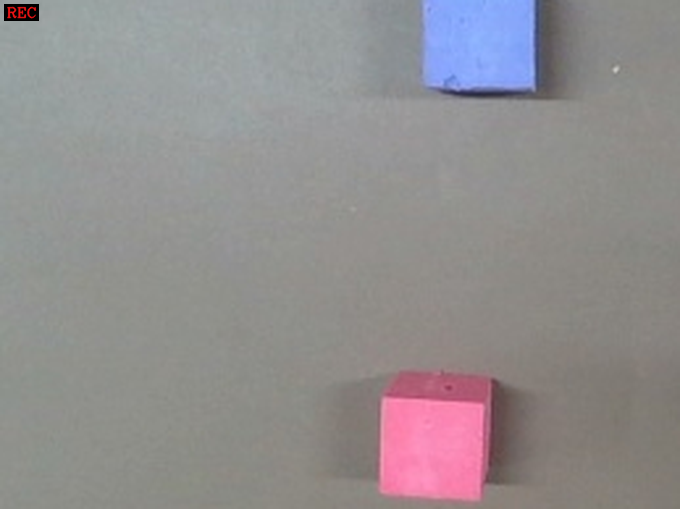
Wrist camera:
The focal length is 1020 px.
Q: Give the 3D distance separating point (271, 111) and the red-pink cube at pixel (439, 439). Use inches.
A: 8.9 inches.
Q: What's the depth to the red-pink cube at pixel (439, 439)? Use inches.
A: 23.3 inches.
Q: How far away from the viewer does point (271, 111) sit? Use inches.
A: 25.5 inches.
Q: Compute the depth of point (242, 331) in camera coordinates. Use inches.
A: 26.3 inches.
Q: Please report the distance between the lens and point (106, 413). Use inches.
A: 27.4 inches.
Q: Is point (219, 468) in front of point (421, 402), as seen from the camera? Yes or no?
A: No.
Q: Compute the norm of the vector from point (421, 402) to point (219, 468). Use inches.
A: 6.4 inches.
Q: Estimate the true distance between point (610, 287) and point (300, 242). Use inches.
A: 7.7 inches.
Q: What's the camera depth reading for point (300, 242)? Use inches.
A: 25.7 inches.
